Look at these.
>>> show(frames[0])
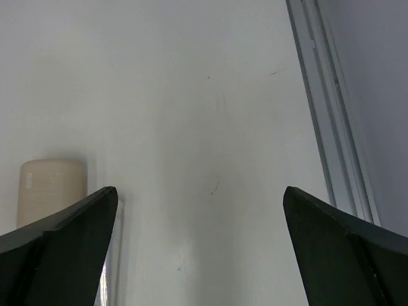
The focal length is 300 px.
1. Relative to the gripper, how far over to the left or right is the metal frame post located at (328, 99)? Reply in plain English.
Best guess: 0.219 m right.
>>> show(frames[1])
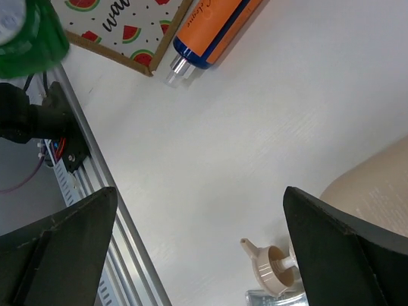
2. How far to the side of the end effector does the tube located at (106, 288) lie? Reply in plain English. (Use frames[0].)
My estimate is 0.131 m left.
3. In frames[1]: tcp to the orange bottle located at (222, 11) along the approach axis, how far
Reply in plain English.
Approx. 0.248 m.
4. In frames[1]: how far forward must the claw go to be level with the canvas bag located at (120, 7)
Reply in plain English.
Roughly 0.315 m.
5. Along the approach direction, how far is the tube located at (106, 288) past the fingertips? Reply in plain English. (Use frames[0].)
Around 0.042 m forward.
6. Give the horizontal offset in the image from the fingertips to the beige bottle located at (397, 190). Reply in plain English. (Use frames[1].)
0.140 m right.
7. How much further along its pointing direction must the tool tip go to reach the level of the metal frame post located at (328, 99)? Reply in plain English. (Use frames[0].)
Around 0.318 m forward.
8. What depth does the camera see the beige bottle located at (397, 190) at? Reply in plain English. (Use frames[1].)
Depth: 0.209 m.
